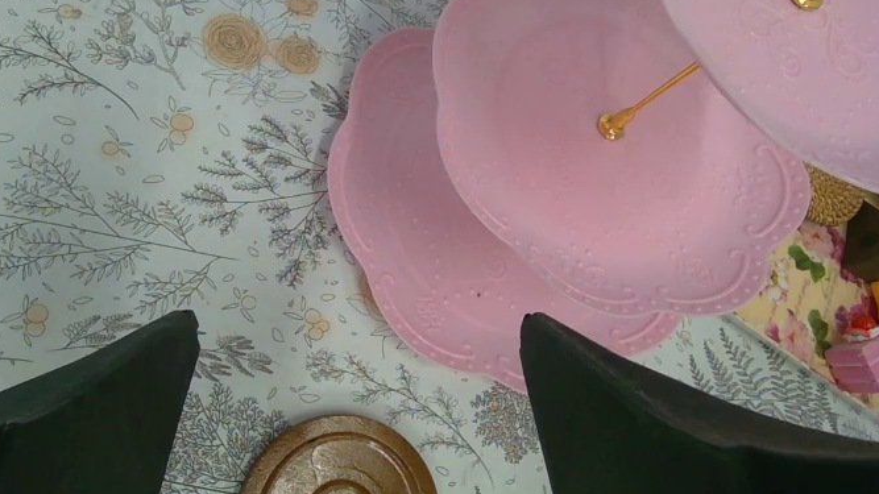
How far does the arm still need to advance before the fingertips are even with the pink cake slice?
11.2 centimeters.
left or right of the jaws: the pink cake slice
Right.
